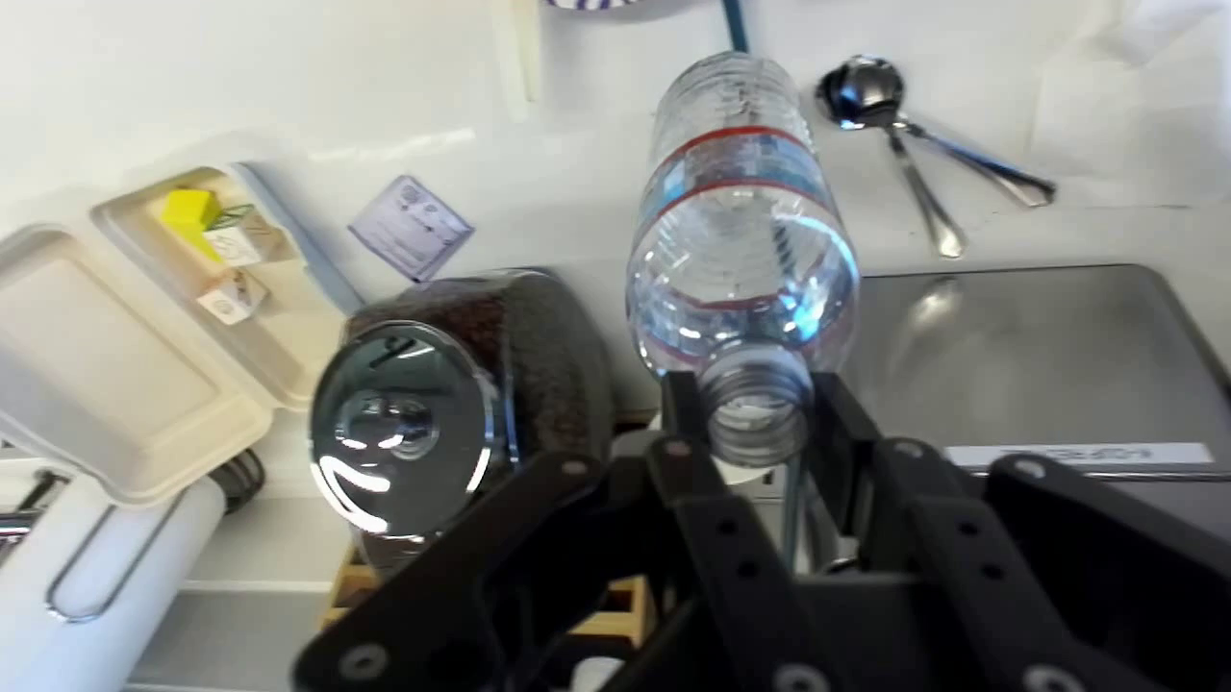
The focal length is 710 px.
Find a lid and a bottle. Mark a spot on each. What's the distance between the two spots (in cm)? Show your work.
Lid: at (408, 421), depth ≈ 41.3 cm
Bottle: at (741, 296), depth ≈ 17.1 cm
Gap in the image plane ≈ 16.3 cm
Depth gap = 41.3 - 17.1 = 24.2 cm
Distance = sqrt(gap in the image plane^2 + depth gap^2) = sqrt(16.3^2 + 24.2^2) = 29.2 cm
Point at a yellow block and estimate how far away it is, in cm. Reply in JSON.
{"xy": [189, 212], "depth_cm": 49.2}
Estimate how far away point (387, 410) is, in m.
0.417
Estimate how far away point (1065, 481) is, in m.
0.115
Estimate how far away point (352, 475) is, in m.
0.424
